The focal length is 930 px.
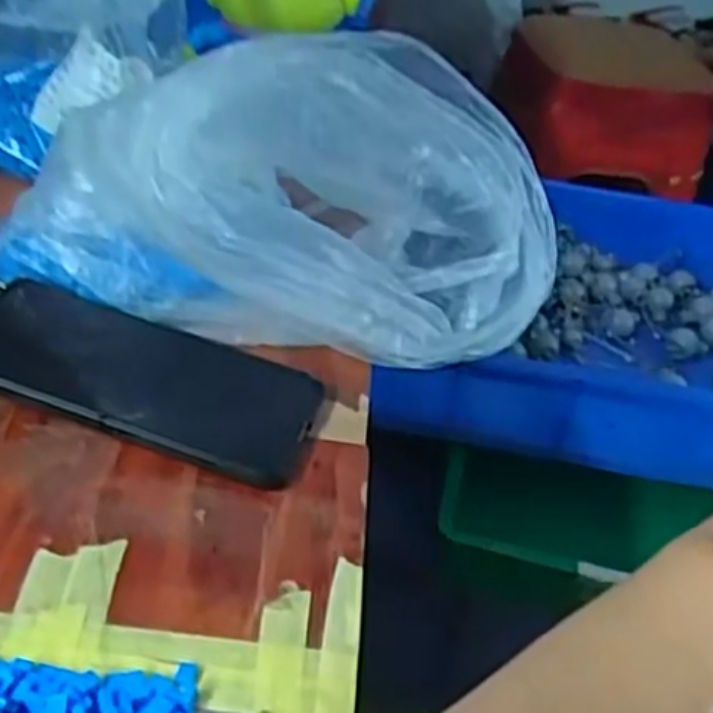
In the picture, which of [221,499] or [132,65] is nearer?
[221,499]

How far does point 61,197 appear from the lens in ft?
1.63

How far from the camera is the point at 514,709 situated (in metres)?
0.27

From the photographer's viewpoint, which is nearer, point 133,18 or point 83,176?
point 83,176

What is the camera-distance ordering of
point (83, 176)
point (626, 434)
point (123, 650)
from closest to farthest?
point (123, 650), point (83, 176), point (626, 434)

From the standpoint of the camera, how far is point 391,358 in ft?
1.59

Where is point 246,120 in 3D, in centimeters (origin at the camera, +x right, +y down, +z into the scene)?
(-5.8, -12.3, 48.0)

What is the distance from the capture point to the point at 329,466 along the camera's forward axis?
0.45 meters

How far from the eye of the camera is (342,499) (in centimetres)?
42.9

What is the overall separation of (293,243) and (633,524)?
60.6cm

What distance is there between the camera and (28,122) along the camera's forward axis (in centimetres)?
63.1

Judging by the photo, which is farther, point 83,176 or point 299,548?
point 83,176

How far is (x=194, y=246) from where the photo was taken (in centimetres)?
44.0

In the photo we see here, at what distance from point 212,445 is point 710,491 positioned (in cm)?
62.8

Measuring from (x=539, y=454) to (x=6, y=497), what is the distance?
0.64 meters

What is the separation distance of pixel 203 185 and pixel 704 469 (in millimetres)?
686

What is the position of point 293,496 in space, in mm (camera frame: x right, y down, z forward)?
(-29, 64, 426)

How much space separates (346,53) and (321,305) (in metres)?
0.14

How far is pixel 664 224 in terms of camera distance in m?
1.23

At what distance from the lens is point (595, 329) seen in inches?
45.62

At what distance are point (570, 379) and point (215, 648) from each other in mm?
621

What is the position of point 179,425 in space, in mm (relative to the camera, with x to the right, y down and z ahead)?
(-95, 37, 499)

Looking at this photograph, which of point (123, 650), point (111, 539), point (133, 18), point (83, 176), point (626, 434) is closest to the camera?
point (123, 650)
